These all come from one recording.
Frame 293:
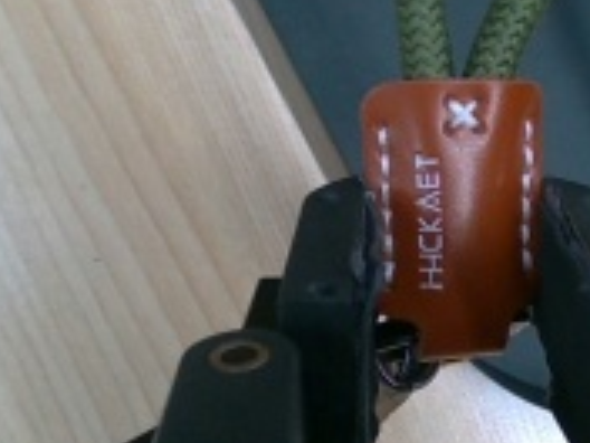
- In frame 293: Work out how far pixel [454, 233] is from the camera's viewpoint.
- 94 mm.
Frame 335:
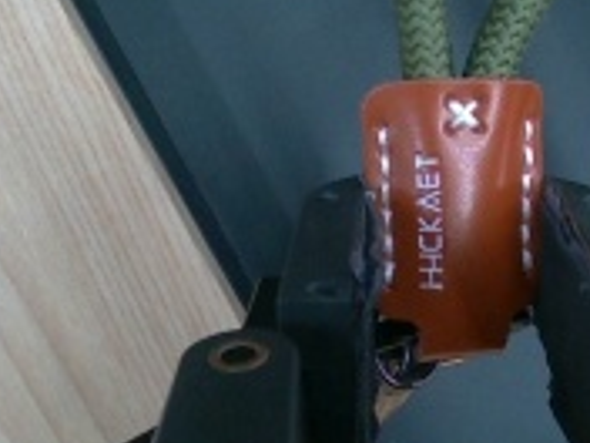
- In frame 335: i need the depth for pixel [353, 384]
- 76 mm.
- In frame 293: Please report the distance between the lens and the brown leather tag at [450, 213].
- 94 mm.
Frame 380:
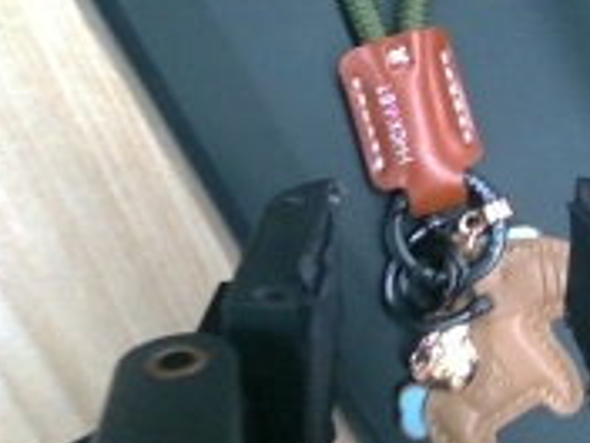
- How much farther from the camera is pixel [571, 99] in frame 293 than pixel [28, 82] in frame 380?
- 67 mm.
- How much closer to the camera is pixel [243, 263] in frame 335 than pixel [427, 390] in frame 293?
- 40 mm.
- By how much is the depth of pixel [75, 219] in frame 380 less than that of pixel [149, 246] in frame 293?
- 76 mm.
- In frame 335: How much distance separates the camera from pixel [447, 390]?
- 204 mm.
